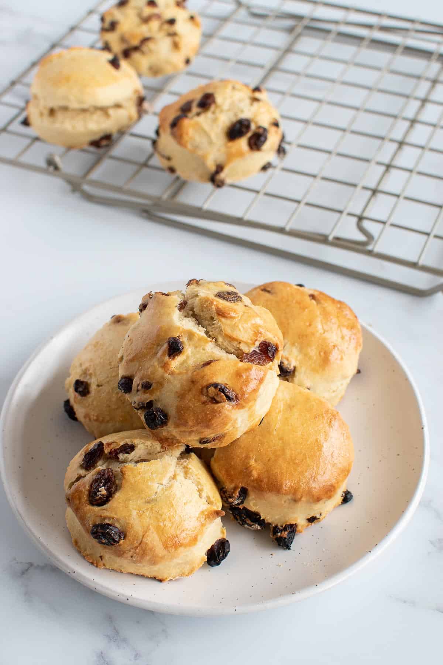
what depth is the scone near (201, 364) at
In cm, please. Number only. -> 39.4
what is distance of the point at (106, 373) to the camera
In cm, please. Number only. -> 43.6
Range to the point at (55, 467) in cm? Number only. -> 42.9
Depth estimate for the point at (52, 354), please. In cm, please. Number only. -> 47.0
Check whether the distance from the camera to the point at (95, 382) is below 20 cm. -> no
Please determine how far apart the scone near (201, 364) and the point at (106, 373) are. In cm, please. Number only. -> 5.9
